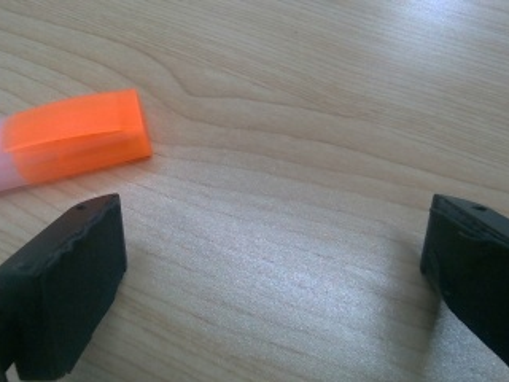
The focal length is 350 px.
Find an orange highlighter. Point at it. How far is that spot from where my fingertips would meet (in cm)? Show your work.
Where the fingertips would meet: pixel (270, 210), depth ≈ 11.2 cm
Orange highlighter: pixel (26, 156), depth ≈ 10.4 cm
Forward = object depth - fingertip depth = 10.4 - 11.2 = -0.8 cm
Right of the fingertips ≈ -7.5 cm
Down from the fingertips ≈ -1.7 cm
Distance = sqrt(forward^2 + right^2 + down^2) = sqrt((-0.8)^2 + (-7.5)^2 + (-1.7)^2) = 7.7 cm
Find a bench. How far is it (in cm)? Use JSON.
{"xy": [350, 102], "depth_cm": 13.1}
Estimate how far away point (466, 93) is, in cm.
13.3
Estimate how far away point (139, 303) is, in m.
0.10
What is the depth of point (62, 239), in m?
0.07
